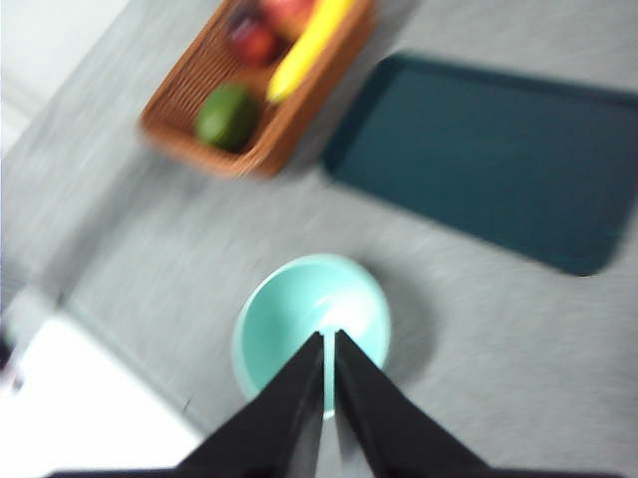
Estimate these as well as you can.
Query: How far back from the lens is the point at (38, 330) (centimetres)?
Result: 51.2 cm.
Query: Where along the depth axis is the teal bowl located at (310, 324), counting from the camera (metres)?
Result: 0.386 m.
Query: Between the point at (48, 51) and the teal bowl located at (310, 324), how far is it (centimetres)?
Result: 65.3 cm.
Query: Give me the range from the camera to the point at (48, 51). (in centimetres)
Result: 71.3 cm.
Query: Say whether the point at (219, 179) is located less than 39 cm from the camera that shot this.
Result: No.
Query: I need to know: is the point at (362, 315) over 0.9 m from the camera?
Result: No.
